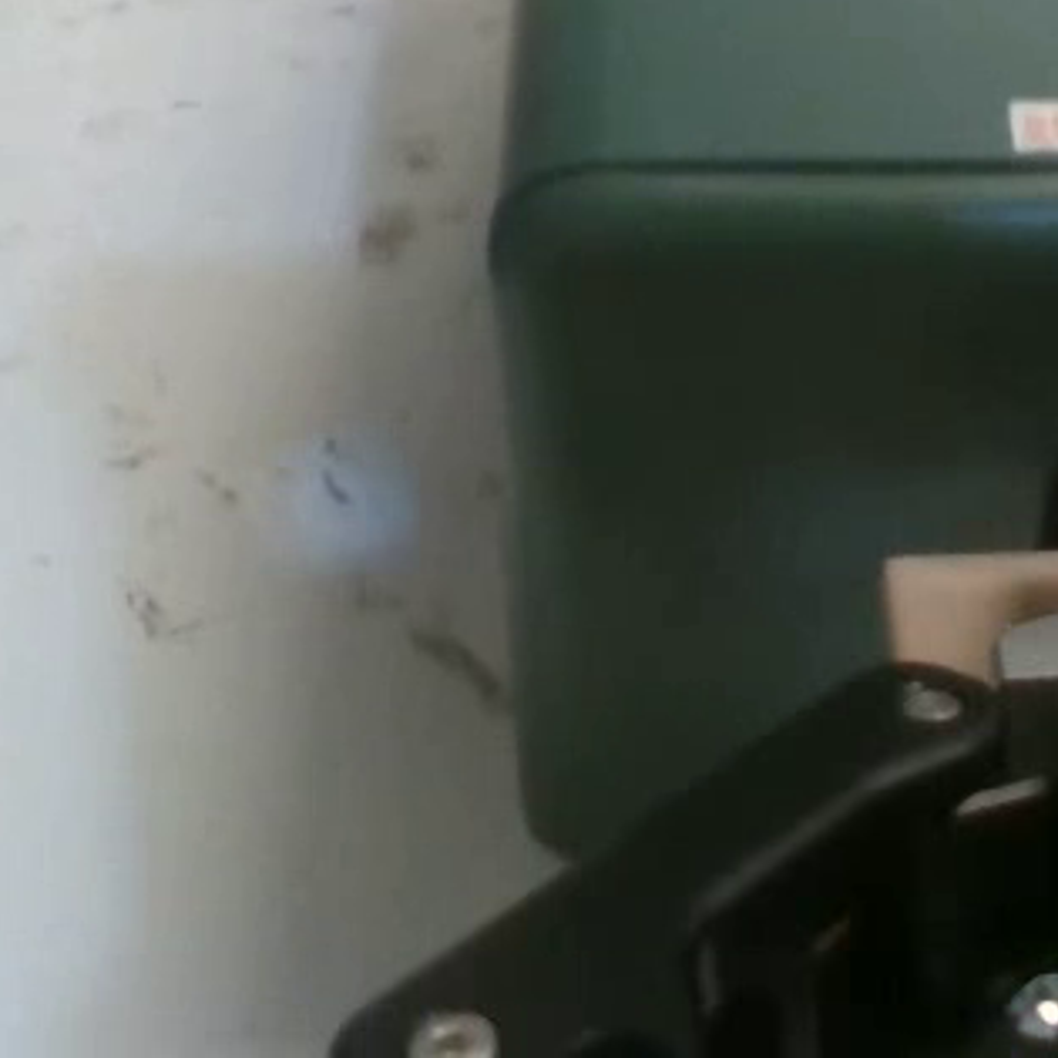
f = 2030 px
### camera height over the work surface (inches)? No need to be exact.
12 inches

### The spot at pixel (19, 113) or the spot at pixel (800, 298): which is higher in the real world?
the spot at pixel (800, 298)

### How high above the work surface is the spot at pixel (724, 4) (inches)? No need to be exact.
6 inches

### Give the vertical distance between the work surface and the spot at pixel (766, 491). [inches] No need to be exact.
4 inches

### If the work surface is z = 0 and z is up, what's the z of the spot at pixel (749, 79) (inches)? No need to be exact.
6 inches

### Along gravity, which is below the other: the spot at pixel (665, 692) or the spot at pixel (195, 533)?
the spot at pixel (195, 533)

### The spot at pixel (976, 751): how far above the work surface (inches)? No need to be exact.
7 inches

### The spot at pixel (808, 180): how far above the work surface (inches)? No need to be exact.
6 inches

